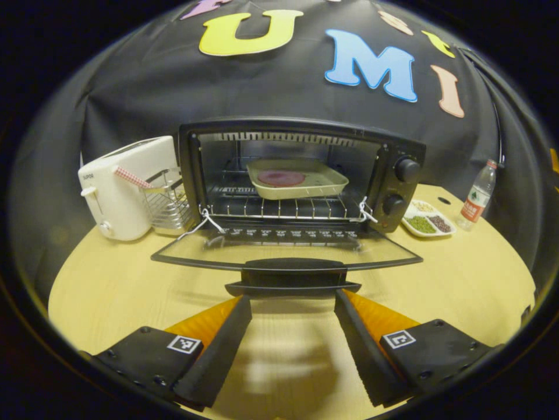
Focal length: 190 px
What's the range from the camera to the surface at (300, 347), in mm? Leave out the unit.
146
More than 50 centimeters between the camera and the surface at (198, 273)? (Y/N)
N
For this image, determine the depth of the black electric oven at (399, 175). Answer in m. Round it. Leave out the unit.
0.23
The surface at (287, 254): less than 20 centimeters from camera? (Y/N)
N
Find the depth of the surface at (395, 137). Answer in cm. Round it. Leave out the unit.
20
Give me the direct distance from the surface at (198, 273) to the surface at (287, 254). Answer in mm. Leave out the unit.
142
